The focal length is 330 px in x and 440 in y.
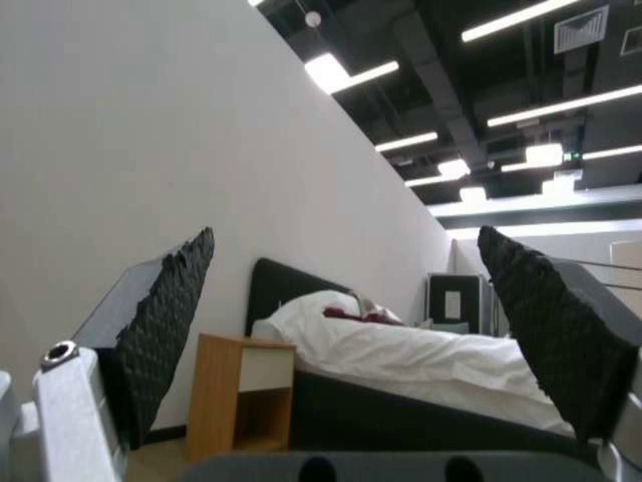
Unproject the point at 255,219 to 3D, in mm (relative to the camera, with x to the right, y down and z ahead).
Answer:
(-441, -111, 2172)

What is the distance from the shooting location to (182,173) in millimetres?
1778

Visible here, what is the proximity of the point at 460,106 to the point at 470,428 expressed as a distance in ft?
14.404

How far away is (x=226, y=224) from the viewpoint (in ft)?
6.527

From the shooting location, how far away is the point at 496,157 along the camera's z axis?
589.7 cm

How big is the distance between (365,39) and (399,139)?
5.952 feet

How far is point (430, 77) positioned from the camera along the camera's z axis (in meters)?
4.485

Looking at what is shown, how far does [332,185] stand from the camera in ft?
9.312

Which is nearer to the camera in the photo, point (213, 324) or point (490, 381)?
point (490, 381)

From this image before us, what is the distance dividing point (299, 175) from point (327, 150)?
0.412 metres

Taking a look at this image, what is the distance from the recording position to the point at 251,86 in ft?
7.125

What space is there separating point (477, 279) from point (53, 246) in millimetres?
4213

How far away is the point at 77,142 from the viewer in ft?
4.600

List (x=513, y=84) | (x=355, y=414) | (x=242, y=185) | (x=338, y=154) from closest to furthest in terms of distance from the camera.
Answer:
(x=355, y=414)
(x=242, y=185)
(x=338, y=154)
(x=513, y=84)

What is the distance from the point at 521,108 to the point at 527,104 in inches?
14.01

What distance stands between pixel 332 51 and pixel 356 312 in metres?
3.445

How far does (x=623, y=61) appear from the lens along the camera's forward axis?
3.957 m

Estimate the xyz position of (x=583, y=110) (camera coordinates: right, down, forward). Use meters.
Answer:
(3.830, -1.442, 4.750)

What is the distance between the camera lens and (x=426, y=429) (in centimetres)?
137.1

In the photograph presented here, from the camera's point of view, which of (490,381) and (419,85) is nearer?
(490,381)

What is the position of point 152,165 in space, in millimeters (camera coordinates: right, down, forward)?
(-863, -292, 1654)

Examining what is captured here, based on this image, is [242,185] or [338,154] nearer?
[242,185]

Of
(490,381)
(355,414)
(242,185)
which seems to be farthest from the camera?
(242,185)
